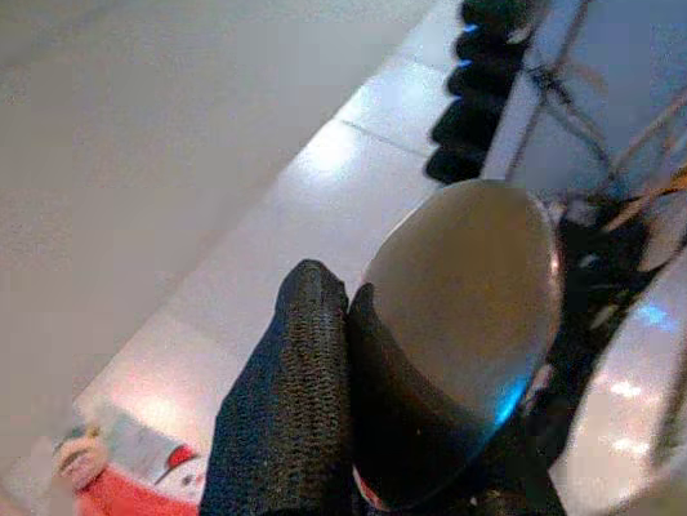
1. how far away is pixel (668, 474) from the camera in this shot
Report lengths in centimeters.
22 centimeters
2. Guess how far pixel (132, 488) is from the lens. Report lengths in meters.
0.72 meters
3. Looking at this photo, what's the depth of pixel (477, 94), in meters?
0.78 meters
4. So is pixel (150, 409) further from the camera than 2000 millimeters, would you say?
no
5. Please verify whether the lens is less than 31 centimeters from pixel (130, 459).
no
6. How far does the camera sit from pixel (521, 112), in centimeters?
67 centimeters
